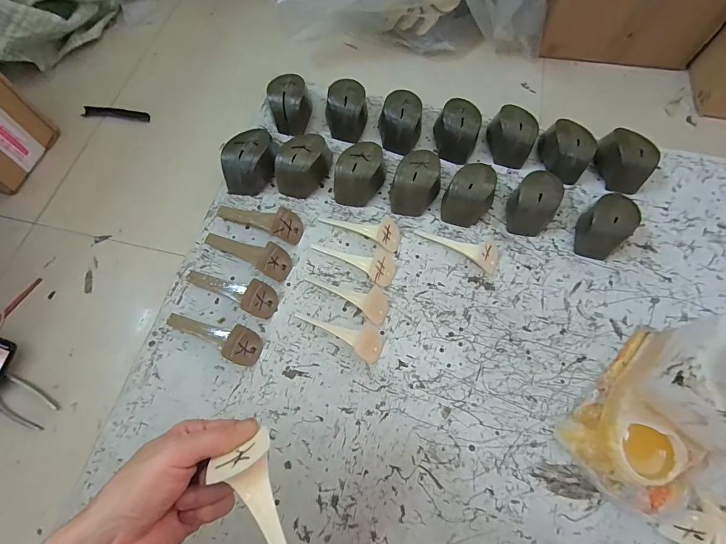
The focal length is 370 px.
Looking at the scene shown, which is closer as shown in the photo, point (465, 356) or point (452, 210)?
point (465, 356)

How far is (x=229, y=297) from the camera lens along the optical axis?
0.56 m

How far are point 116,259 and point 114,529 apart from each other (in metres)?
0.46

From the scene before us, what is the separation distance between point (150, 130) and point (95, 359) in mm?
422

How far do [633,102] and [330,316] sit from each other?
714mm

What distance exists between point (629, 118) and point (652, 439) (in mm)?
579

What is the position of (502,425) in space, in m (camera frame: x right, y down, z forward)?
(0.185, 0.203, 0.494)

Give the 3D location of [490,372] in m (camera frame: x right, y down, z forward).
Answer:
(0.178, 0.140, 0.522)

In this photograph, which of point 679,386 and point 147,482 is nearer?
point 147,482

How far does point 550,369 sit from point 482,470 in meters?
0.17

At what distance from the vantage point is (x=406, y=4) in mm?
704

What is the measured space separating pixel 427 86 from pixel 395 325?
49.6cm

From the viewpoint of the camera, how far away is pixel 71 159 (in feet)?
2.19

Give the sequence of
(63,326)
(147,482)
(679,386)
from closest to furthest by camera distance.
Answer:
(147,482) < (679,386) < (63,326)

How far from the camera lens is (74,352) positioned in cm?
53.5

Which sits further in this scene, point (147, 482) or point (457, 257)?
point (457, 257)

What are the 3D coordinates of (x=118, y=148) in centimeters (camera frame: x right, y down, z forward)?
(-44.7, -22.5, 68.2)

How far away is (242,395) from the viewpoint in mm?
510

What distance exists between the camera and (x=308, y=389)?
1.688 ft

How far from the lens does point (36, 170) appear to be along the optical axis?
654 mm

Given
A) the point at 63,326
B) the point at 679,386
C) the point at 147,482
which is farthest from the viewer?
the point at 63,326

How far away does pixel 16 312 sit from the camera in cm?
55.7

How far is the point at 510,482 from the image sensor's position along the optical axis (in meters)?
0.47
